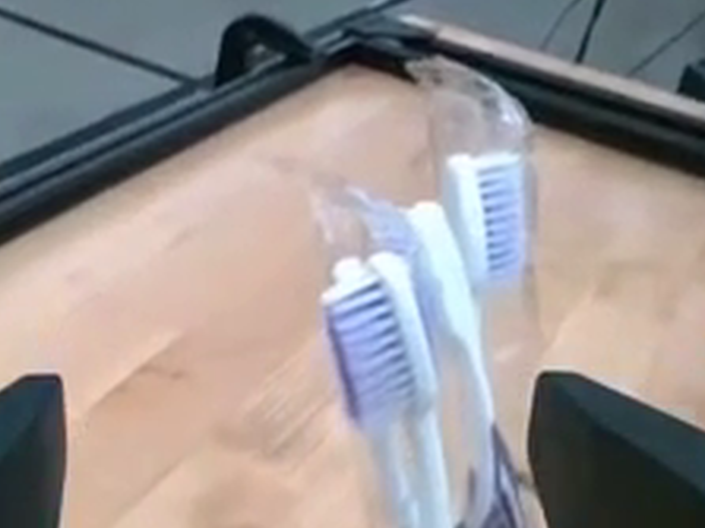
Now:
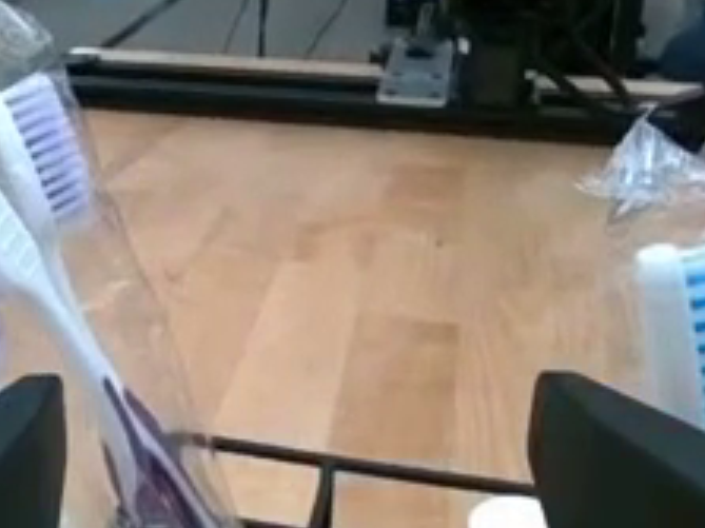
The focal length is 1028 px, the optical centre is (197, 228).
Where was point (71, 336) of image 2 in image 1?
[479, 383]
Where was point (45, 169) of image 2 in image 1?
[493, 235]
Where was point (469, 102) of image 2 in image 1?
out of view
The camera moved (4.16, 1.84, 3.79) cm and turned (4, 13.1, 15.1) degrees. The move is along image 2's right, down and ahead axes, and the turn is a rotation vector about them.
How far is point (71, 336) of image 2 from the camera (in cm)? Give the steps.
Match in image 1: (479, 383)
Lens distortion: small
Without the rotation = (479, 383) rotated by (-4, -13.1, -15.1) degrees = (280, 402)
Parallax in x = 280 - 71 = 209 px
Pixels from centre = 280 - 197 = 83 px
Depth = (focal length * move right - pixels from centre * move ahead) / parallax = (1028 * 4.16 - 83 * 3.79) / 209 = (4276.48 - 314.57) / 209 = 3961.91 / 209 = 19.0 cm
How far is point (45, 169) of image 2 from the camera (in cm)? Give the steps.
Match in image 1: (493, 235)
Lens distortion: small
Without the rotation = (493, 235) rotated by (-4, -13.1, -15.1) degrees = (254, 260)
Parallax in x = 254 - 45 = 209 px
Pixels from centre = 254 - 197 = 57 px
Depth = (focal length * move right - pixels from centre * move ahead) / parallax = (1028 * 4.16 - 57 * 3.79) / 209 = (4276.48 - 216.03) / 209 = 4060.45 / 209 = 19.4 cm
